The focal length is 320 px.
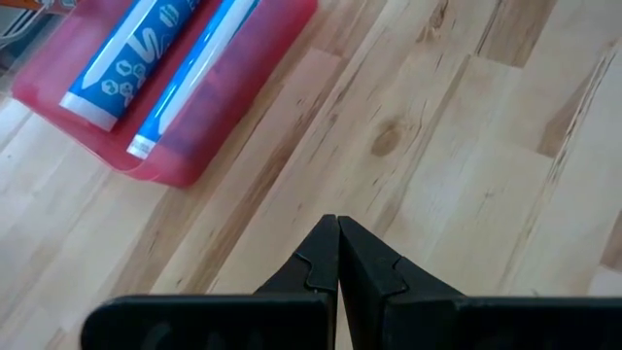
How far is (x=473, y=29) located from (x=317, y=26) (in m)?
0.142

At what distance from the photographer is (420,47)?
27.6 cm

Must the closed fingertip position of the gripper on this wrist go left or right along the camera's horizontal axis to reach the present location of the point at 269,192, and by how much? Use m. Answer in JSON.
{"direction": "left", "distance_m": 0.046}

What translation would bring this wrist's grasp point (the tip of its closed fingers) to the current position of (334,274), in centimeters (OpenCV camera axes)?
(-0.6, 0.2, -4.3)

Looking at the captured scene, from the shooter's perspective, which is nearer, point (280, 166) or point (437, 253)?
point (437, 253)

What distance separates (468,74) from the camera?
0.257m

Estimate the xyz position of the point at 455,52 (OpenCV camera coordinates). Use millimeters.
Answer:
(121, -106, 266)

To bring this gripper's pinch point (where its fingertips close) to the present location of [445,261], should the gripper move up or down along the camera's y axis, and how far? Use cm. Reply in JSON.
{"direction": "down", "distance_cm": 3.8}

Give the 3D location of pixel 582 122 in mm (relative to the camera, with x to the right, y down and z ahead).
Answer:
(195, -40, 225)

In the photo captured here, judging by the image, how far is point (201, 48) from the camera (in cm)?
26.8

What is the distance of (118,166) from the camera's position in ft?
0.748

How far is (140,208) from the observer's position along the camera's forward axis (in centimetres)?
28.6

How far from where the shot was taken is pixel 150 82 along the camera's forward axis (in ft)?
1.096

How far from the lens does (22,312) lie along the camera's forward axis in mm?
278

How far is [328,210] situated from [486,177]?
0.390 ft

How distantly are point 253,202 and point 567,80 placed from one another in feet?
0.862

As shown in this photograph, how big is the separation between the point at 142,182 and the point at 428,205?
254 mm

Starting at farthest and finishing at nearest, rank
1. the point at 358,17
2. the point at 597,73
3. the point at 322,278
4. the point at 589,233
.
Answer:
1. the point at 358,17
2. the point at 597,73
3. the point at 589,233
4. the point at 322,278

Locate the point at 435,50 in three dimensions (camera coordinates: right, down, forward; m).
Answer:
(0.106, -0.110, 0.271)

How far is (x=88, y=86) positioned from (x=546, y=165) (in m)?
0.384

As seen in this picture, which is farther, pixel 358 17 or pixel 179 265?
pixel 358 17

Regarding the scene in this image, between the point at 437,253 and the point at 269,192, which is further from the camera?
the point at 269,192

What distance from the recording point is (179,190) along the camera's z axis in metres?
0.282

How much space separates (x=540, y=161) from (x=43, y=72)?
43.9 centimetres

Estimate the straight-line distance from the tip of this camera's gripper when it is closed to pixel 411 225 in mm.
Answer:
135

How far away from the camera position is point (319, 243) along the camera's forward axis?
8.1 centimetres

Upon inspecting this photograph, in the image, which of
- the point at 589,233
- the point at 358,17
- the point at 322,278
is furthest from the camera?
the point at 358,17
